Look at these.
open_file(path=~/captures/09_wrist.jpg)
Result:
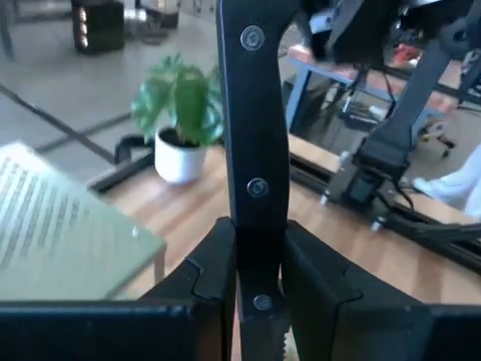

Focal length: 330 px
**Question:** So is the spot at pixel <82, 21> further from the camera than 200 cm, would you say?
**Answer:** yep

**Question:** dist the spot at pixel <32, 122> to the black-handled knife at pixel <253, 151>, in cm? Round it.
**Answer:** 285

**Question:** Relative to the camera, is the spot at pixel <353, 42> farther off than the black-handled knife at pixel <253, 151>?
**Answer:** yep

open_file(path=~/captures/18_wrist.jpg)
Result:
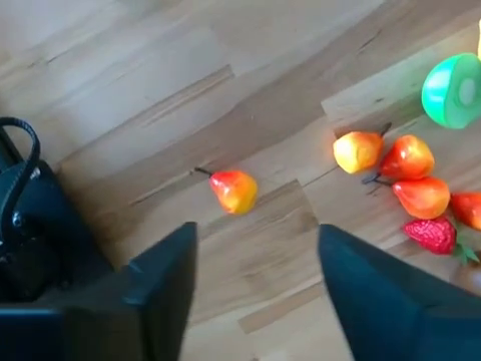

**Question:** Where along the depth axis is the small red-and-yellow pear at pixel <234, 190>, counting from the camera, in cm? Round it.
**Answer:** 23

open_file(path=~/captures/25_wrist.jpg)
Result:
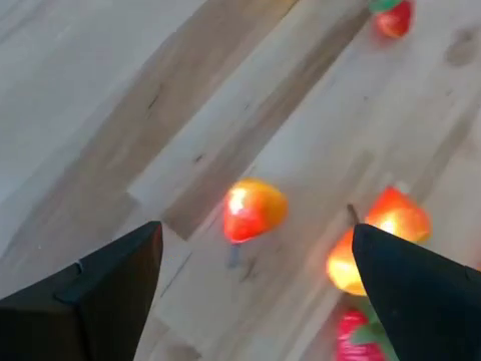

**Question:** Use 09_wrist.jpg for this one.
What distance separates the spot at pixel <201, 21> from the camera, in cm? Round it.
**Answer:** 553

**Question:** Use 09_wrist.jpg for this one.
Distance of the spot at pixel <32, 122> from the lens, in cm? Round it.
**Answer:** 241

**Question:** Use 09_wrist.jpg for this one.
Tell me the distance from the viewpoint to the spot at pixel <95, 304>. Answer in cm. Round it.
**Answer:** 4

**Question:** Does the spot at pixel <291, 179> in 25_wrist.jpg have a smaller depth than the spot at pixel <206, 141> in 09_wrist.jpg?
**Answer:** yep

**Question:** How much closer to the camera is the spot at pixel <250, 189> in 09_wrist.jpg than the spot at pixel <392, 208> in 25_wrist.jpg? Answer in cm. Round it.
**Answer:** 9

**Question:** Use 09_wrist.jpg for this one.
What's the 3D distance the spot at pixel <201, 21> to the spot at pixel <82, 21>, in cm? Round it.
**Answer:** 250

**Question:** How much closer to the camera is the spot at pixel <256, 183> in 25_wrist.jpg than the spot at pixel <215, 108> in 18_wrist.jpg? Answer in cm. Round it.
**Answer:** 8

